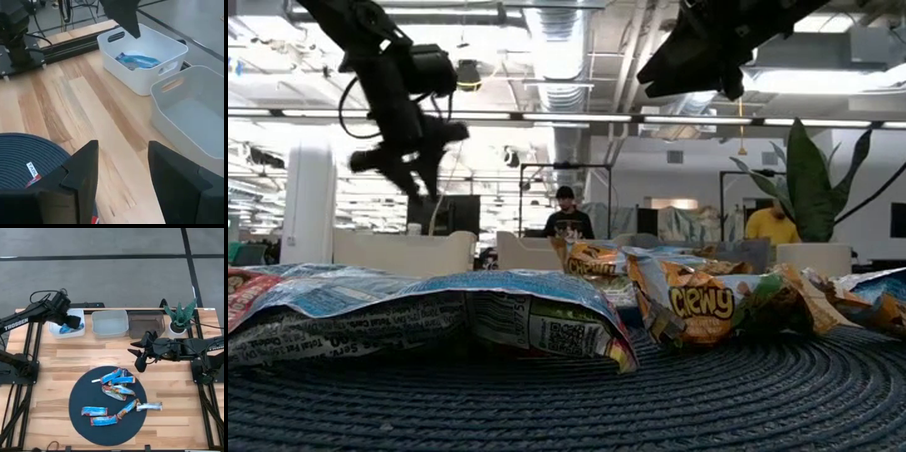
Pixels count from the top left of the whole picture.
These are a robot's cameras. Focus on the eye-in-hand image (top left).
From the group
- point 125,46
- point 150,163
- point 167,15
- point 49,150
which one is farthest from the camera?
point 167,15

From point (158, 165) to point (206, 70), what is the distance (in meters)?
0.365

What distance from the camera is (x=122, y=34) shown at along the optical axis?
1.869ft

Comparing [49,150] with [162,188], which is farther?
[49,150]

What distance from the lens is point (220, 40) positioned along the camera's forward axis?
90.57 inches

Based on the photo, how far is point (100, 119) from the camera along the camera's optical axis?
426mm

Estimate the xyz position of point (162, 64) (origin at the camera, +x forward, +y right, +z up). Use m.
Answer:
(0.415, 0.103, 0.097)

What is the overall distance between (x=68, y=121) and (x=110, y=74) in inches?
7.26

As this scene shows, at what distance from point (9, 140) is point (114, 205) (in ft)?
0.786

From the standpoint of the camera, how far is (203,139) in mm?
378

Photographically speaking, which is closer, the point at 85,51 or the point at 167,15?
the point at 85,51

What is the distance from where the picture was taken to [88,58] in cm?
60.0

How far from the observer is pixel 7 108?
0.464m

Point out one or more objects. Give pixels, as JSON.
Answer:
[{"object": "white bin", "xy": [144, 53]}]

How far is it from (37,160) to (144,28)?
1.399 ft

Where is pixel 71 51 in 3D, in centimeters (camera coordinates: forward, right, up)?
(60.3, -12.3, 18.2)

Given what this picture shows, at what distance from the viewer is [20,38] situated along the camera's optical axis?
0.509 metres

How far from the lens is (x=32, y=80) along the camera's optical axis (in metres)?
0.536
